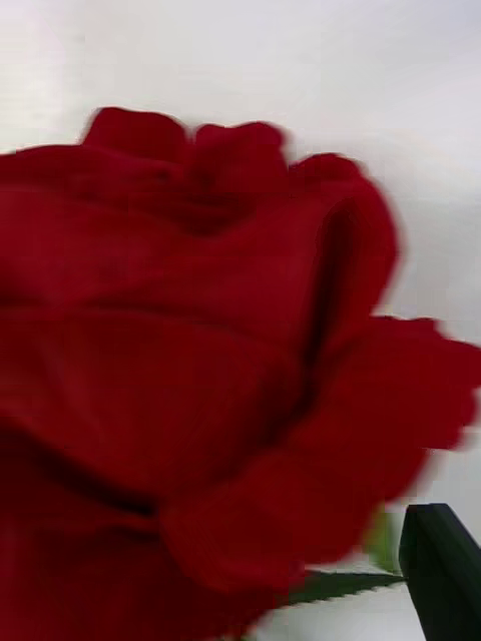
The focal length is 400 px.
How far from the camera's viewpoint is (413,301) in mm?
92

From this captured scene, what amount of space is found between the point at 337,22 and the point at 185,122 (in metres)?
0.035

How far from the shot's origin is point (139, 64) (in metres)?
0.084

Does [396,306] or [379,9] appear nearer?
[379,9]

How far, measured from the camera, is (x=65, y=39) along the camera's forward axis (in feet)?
0.279

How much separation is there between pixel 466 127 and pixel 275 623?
6.67 inches

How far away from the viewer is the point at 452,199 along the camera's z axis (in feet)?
0.271

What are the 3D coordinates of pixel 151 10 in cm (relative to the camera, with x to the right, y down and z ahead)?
(-1.7, -6.4, 8.0)

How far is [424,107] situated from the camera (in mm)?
78

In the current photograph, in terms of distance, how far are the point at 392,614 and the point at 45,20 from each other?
196 mm

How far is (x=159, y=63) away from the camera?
83 millimetres

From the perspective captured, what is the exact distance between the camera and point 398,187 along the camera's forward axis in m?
0.084

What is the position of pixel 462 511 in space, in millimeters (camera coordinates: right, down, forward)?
(65, 54, 112)

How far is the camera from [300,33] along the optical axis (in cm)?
7.7

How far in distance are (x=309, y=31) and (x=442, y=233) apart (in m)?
0.050

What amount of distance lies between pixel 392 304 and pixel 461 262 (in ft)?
0.056

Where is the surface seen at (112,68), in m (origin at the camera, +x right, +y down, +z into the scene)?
(-0.027, -0.056, 0.086)

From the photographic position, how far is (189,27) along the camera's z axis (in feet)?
0.262
